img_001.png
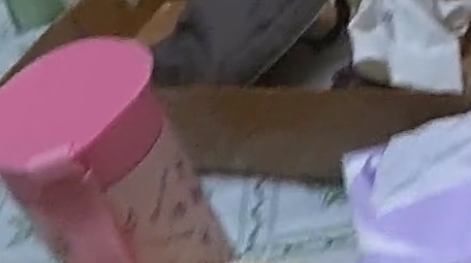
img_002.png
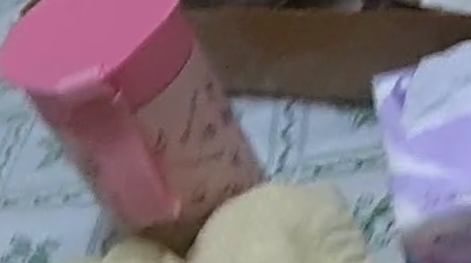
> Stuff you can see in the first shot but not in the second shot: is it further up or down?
Up
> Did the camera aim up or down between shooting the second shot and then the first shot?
Up
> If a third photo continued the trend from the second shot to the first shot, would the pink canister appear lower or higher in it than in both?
Lower
